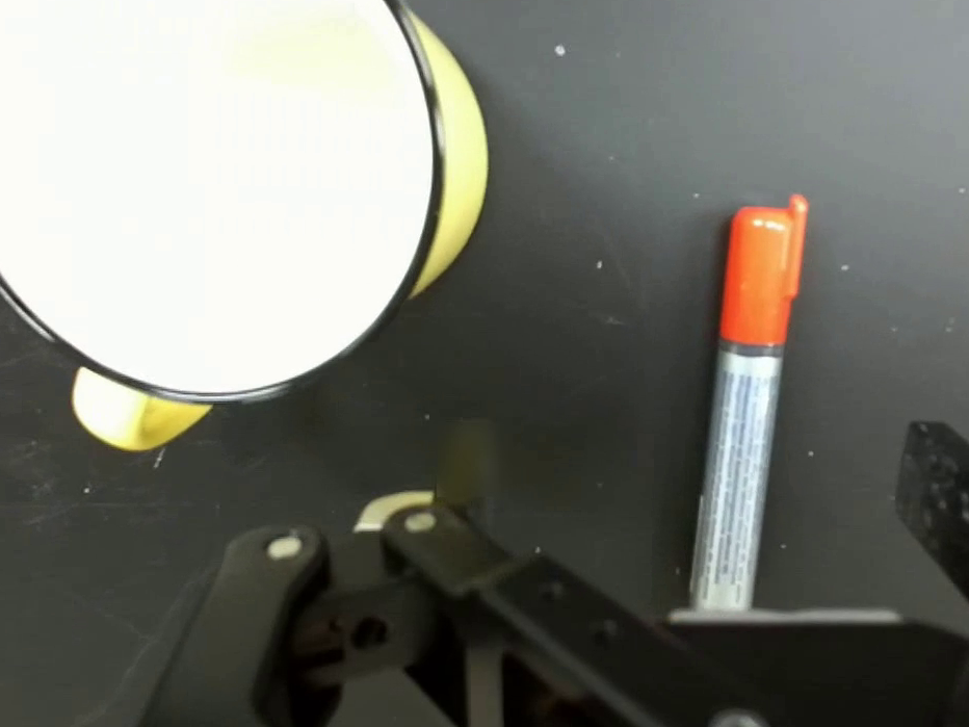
- far object the red cap vs the cup: The red cap.
- the red cap span: 4 centimeters.
- direct distance the red cap at (764, 263)–the cup at (209, 138): 14 centimeters.
- width of the red cap: 2 centimeters.
